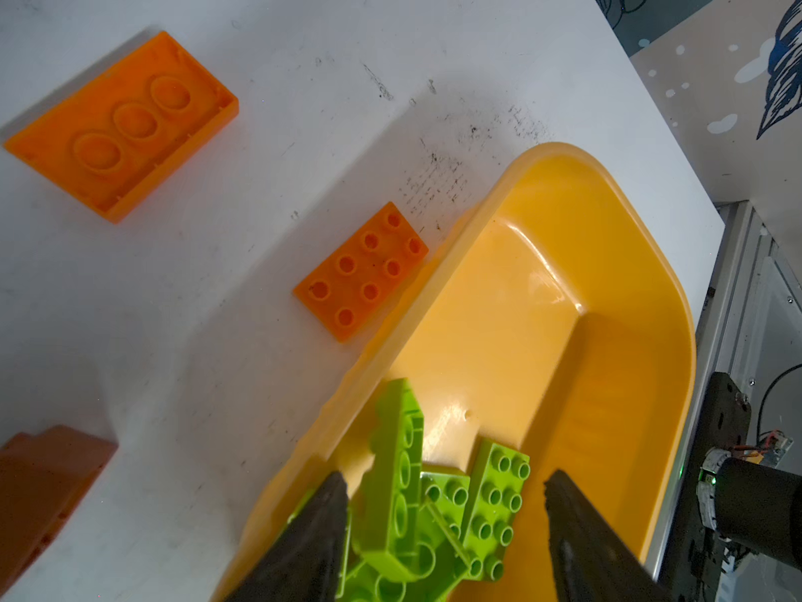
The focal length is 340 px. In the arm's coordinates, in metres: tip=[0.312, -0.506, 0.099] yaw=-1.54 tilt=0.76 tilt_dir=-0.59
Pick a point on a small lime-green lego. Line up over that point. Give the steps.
Small lime-green lego: at (502, 467)
Going straight down, the gripper lands at: (399, 456)
Gap right in the image ≈ 0.076 m
Gap up in the image ≈ -0.026 m
Image right, in the arm's axes = (cos(yaw), sin(yaw)) = (cos(-1.54), sin(-1.54)) = (0.031, -1.000)
Image up, in the arm's axes = (-sin(yaw), cos(yaw)) = (1.000, 0.031)
Move = gap right * image right + gap up * image up = 0.076 * (0.031, -1.000) + (-0.026) * (1.000, 0.031) = (-0.024, -0.077) m
Target = tip + move = (0.312, -0.506) + (-0.024, -0.077) = (0.288, -0.583) m
Distance to move = sqrt((-0.024)^2 + (-0.077)^2) = 0.081 m
Lined up before moving (within 0.02 m)? 0.081 >= 0.02, so no
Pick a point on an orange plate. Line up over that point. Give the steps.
Orange plate: at (118, 136)
Going straight down, the gripper lands at: (399, 456)
Gap right in the image ≈ -0.094 m
Gap up in the image ≈ 0.106 m
Image right, in the arm's axes = (cos(yaw), sin(yaw)) = (cos(-1.54), sin(-1.54)) = (0.031, -1.000)
Image up, in the arm's axes = (-sin(yaw), cos(yaw)) = (1.000, 0.031)
Move = gap right * image right + gap up * image up = -0.094 * (0.031, -1.000) + 0.106 * (1.000, 0.031) = (0.103, 0.097) m
Target = tip + move = (0.312, -0.506) + (0.103, 0.097) = (0.415, -0.409) m
Distance to move = sqrt(0.103^2 + 0.097^2) = 0.141 m
Lined up before moving (within 0.02 m)? 0.141 >= 0.02, so no
